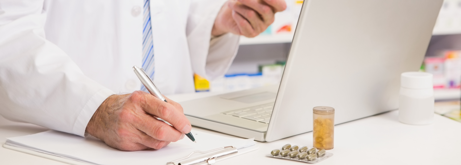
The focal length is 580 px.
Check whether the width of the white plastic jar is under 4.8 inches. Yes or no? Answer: yes
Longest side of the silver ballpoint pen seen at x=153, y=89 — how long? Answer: Estimated 5.5 inches.
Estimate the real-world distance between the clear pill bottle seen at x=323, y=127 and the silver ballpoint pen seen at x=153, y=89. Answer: It's about 9.7 inches.
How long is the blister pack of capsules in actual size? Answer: 3.5 inches or so.
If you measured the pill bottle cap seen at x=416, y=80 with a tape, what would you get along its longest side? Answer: around 2.0 inches
